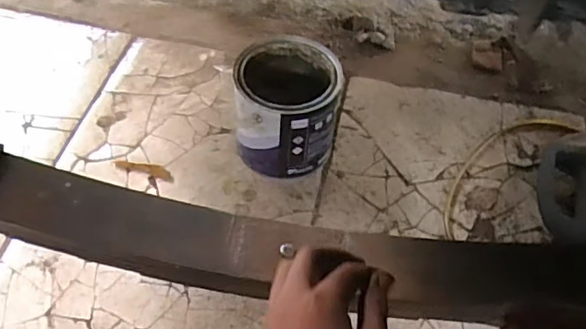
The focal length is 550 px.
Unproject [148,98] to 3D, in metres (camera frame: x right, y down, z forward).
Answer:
(-0.233, -0.106, 0.892)

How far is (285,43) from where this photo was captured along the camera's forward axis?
776 mm

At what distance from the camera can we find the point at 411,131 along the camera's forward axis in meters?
0.88

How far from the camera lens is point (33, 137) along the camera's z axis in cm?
84.1

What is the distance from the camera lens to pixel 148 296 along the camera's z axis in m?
0.71

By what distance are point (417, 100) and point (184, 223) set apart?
1.797ft

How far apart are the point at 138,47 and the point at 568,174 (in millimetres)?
714

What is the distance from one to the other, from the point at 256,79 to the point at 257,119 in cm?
8.1

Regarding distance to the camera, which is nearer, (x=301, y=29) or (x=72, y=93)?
(x=72, y=93)

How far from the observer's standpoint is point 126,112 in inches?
34.50

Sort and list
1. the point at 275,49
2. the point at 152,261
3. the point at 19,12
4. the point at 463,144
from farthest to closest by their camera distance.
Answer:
the point at 19,12, the point at 463,144, the point at 275,49, the point at 152,261

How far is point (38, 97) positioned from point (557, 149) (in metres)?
0.80

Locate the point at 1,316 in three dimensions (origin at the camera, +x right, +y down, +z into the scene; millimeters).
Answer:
(-362, 189, 688)

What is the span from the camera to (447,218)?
2.620 feet

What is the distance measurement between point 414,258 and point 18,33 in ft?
2.54

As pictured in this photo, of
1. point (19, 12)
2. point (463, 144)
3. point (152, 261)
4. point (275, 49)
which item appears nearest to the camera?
point (152, 261)

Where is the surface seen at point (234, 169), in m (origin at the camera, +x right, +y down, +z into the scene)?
(-0.088, 0.007, 0.823)

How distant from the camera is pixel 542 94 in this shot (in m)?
0.94

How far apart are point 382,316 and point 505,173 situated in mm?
547

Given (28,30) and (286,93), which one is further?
(28,30)

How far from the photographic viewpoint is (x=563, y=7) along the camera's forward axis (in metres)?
0.23

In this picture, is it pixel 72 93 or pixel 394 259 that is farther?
pixel 72 93

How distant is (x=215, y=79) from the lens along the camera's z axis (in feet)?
3.04
